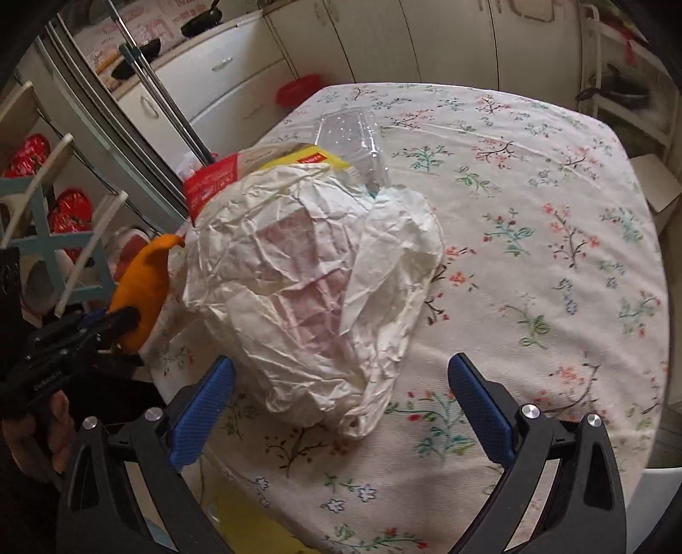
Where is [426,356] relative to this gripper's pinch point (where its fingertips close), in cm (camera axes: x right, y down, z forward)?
(4.5, 0.1, 0.4)

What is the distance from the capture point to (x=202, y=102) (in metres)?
0.873

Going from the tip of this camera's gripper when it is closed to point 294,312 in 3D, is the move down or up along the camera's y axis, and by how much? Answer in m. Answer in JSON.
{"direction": "up", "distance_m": 0.026}

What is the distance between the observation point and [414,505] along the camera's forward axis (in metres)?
0.092

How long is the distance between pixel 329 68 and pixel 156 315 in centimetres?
149.5

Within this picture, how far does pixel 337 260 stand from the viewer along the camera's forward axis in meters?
0.110

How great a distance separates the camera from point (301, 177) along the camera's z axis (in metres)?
0.127

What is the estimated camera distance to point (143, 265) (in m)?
0.154

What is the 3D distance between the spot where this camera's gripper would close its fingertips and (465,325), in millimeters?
70

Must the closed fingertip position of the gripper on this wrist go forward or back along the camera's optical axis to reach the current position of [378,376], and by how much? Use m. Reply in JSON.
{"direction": "back", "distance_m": 0.020}

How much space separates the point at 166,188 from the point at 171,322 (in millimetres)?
516

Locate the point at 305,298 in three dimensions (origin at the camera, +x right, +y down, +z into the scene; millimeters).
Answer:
(-15, 5, 107)

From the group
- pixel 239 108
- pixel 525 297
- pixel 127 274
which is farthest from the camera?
pixel 239 108

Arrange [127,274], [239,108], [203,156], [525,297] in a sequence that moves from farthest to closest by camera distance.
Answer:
[239,108] > [203,156] > [127,274] > [525,297]

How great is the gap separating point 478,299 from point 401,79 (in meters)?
1.317

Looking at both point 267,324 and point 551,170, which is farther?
point 551,170

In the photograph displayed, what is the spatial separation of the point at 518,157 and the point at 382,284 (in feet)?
0.650

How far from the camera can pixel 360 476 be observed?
10.9cm

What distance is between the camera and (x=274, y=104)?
1.177 metres

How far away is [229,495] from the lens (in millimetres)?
119

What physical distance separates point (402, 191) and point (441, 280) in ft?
0.190

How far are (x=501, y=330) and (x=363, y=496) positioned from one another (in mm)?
116

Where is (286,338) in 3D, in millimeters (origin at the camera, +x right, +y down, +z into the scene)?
(-22, 21, 101)

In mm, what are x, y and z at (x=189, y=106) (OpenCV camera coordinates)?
(-689, -814, 830)

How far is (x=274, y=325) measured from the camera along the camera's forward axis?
0.102m

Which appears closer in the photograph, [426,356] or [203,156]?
[426,356]

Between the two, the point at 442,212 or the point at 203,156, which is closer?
the point at 442,212
